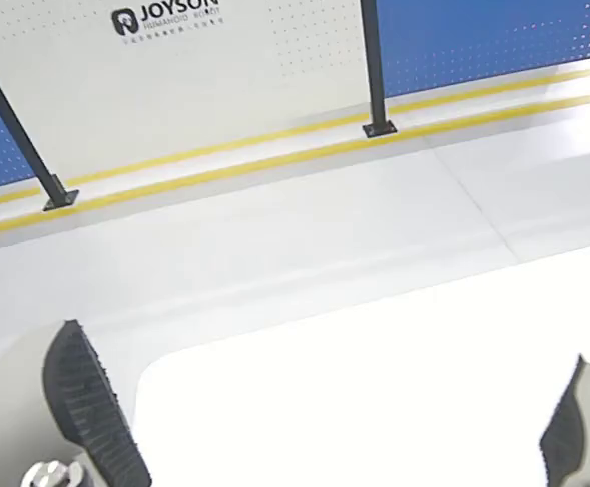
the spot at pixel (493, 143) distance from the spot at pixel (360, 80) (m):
0.61
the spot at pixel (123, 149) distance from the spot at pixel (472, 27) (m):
1.53
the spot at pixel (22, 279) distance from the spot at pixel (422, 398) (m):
1.94
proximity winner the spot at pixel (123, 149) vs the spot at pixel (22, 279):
spot at pixel (22, 279)
